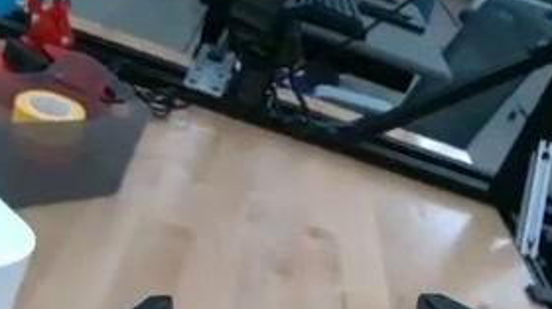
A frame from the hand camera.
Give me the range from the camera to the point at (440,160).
0.877 m.
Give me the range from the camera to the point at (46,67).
0.641 m.
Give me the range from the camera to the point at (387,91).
1.164 m.
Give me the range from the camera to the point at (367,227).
0.682 m.
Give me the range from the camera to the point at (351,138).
0.829 m.
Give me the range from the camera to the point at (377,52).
1.121 m.
